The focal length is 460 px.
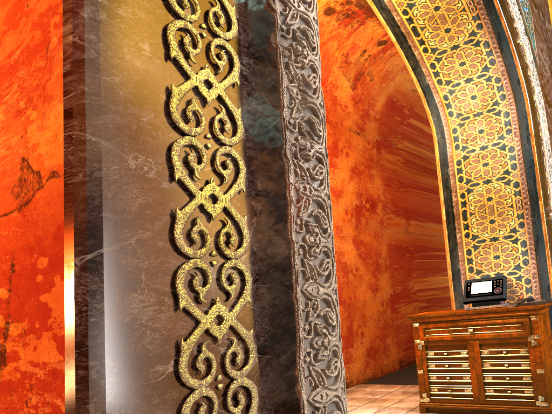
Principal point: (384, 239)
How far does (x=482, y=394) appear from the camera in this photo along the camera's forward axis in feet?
14.9

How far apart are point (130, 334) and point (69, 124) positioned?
51cm

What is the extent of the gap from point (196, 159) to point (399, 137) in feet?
26.1

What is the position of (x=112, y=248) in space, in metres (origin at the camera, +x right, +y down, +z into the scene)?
(-0.64, 0.02, 1.07)

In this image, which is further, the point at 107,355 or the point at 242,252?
the point at 242,252

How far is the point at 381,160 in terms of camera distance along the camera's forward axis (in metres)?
8.38

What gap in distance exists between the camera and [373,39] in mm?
7082

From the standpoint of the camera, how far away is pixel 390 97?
8.40m

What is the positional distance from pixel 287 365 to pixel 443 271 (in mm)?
8590

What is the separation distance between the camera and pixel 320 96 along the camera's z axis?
1649 millimetres

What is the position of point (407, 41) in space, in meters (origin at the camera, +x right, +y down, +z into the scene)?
(0.18, -2.12, 4.89)

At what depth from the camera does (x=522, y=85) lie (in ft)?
15.9

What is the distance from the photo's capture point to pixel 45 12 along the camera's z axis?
1160mm

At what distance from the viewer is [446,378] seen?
4789mm

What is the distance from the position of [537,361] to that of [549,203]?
1741mm

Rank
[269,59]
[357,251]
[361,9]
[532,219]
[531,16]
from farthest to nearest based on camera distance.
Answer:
1. [357,251]
2. [361,9]
3. [531,16]
4. [532,219]
5. [269,59]

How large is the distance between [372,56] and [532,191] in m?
4.01

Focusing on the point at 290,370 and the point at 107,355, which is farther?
the point at 290,370

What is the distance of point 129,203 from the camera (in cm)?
112

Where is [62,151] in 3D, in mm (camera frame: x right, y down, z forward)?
(-755, -206, 1065)

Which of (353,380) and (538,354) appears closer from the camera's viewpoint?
(538,354)

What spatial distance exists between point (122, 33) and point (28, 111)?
1.04 feet

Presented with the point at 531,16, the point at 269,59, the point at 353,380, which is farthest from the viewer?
the point at 353,380
